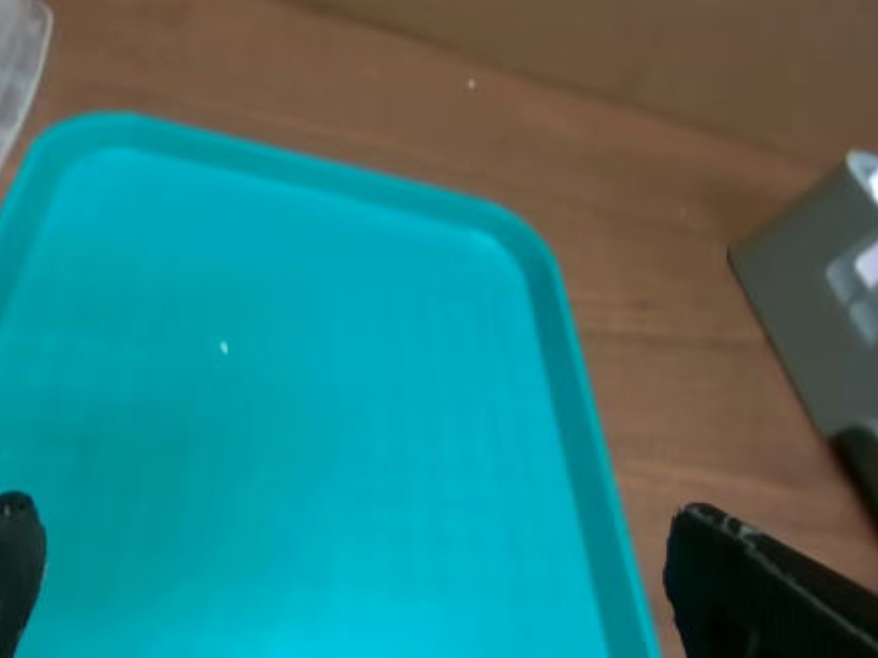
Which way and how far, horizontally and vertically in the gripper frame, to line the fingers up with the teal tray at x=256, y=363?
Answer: It's 1.9 inches to the left and 3.5 inches down in the gripper's frame.
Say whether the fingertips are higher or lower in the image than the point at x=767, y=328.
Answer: The fingertips are lower in the image.
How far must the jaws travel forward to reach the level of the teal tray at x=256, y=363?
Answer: 7.5 inches or so.
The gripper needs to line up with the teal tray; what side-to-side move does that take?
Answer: It's 1.9 inches to the left.
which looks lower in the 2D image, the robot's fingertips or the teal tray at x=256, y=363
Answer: The robot's fingertips are lower in the 2D image.
